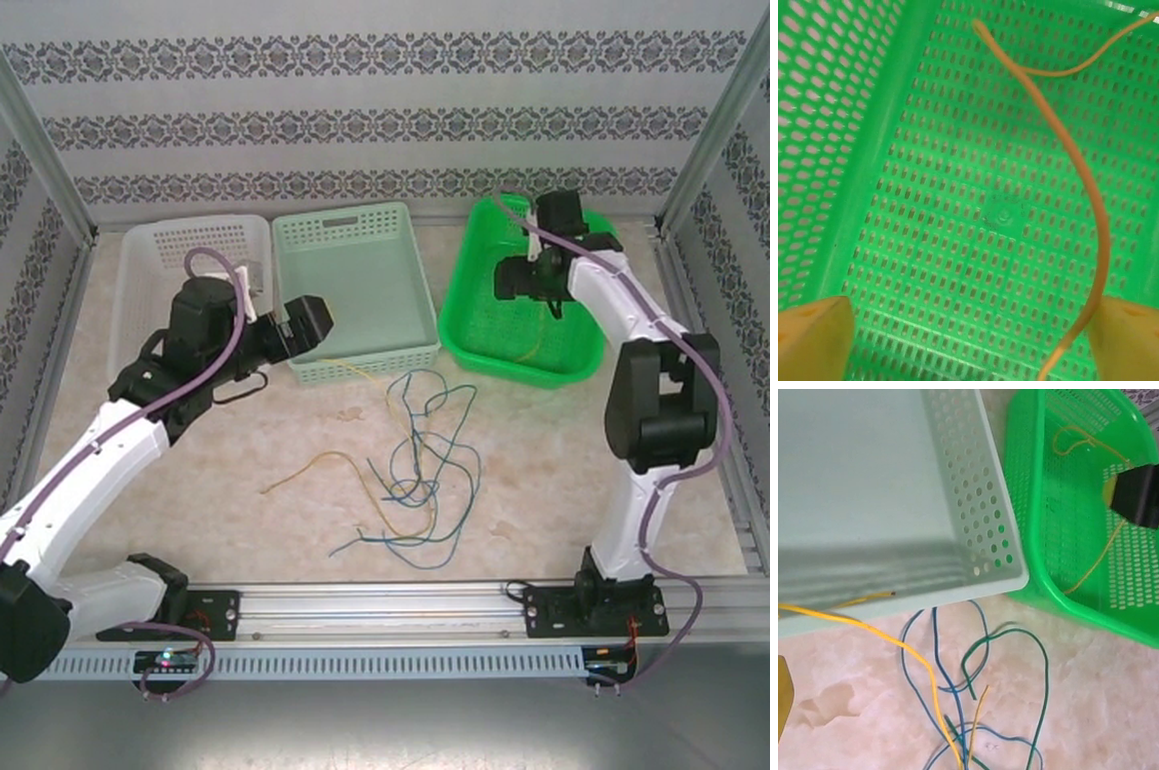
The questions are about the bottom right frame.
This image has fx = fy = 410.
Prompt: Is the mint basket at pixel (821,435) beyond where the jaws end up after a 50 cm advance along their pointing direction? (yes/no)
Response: No

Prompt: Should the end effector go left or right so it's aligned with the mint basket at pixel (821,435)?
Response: That's left.

